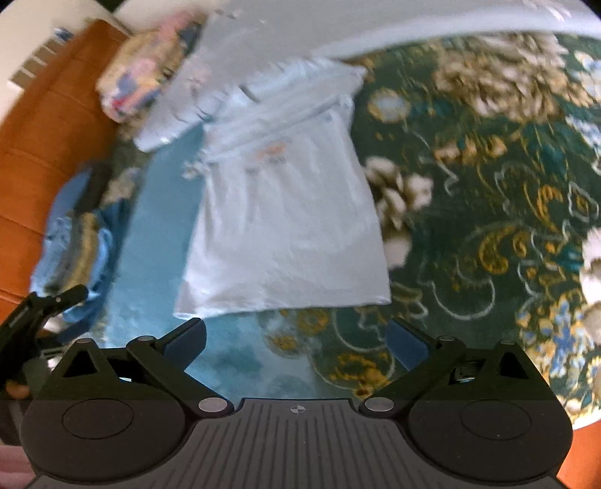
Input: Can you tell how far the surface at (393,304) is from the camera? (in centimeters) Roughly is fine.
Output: 29
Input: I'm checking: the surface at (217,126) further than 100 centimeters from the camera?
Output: no
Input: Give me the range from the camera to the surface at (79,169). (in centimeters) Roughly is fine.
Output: 84
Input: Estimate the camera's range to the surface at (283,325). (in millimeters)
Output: 352
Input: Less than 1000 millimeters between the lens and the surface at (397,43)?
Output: yes
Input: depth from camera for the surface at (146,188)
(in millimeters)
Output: 697
